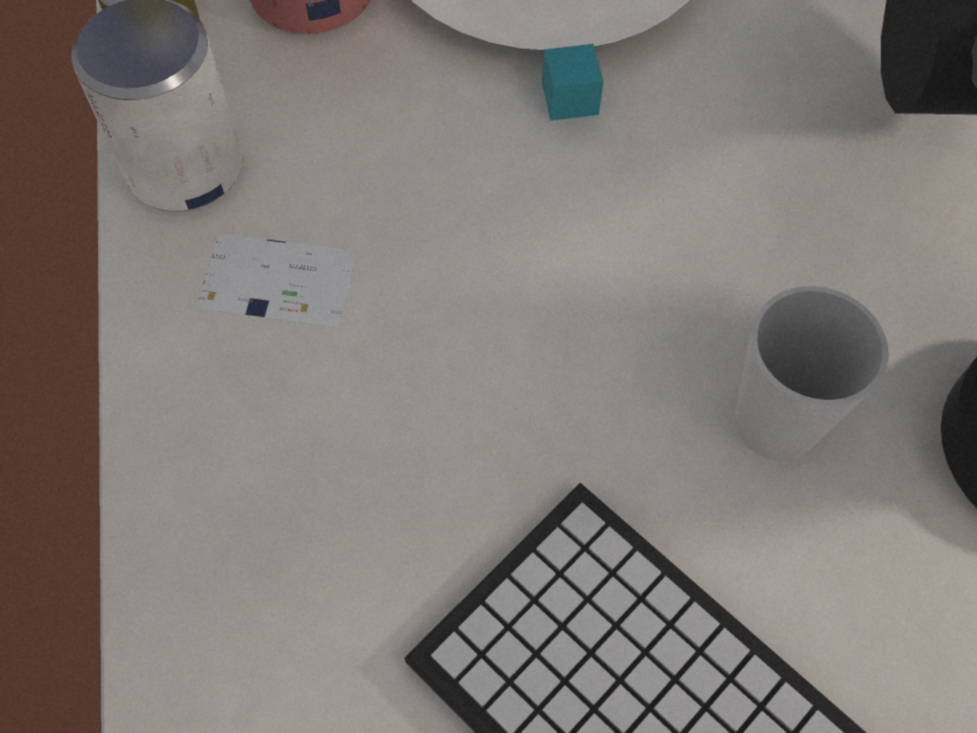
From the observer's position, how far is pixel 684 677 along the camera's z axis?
0.546 m

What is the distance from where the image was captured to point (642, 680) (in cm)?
54.5

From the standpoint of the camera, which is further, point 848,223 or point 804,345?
point 848,223

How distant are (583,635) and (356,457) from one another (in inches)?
6.24

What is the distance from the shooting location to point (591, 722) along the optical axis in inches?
21.10

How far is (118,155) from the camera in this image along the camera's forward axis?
65.5cm

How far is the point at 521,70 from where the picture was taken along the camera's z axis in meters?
0.749

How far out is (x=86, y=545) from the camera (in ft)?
4.554

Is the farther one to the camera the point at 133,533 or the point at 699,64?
the point at 699,64

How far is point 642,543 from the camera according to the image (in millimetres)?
581

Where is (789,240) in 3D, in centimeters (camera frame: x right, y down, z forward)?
(18.4, -7.7, 68.6)

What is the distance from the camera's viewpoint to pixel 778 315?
1.882ft

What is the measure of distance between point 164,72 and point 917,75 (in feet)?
1.342

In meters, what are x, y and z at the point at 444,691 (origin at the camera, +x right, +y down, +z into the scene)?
(-0.022, 0.158, 0.546)

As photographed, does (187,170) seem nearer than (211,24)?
Yes

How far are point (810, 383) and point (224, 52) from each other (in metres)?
0.440

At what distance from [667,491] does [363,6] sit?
1.289 ft

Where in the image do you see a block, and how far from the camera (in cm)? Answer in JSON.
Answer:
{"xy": [571, 81], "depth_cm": 70.3}
